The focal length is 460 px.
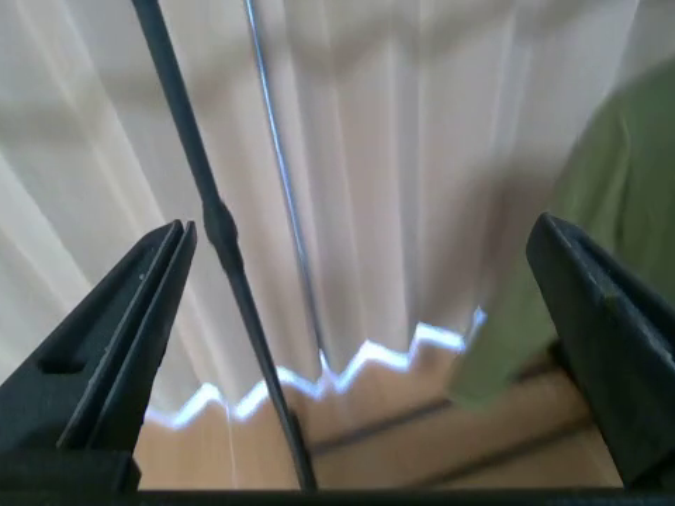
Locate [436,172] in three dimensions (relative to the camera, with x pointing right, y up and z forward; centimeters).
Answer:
(17.9, 14.8, 83.7)

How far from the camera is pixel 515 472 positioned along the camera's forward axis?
1.072 meters

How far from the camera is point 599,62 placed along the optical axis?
764 mm

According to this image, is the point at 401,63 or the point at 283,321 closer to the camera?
the point at 401,63

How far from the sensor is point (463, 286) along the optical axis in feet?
3.594

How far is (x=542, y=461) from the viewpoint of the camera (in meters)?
1.084

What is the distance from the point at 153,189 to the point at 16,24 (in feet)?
0.857

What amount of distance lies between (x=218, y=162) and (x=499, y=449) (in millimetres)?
939

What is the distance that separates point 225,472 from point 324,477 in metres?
0.243

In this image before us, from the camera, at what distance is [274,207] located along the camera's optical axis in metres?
0.784

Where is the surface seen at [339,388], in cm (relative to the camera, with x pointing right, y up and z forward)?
(0.4, -36.9, 124.3)

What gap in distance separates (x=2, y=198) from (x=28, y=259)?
0.411 feet

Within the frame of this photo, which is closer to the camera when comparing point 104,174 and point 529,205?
point 104,174

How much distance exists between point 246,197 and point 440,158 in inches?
13.69

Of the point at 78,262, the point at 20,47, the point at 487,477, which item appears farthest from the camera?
the point at 487,477

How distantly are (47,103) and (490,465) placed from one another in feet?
3.728

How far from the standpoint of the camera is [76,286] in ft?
2.588

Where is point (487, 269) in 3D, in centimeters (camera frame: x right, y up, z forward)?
(34.7, -3.7, 107.4)

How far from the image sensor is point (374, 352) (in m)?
1.242

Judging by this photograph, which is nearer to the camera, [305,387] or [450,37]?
[450,37]

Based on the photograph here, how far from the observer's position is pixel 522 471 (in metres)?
1.073

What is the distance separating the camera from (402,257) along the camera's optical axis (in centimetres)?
98.0

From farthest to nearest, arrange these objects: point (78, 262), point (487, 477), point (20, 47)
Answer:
point (487, 477), point (78, 262), point (20, 47)
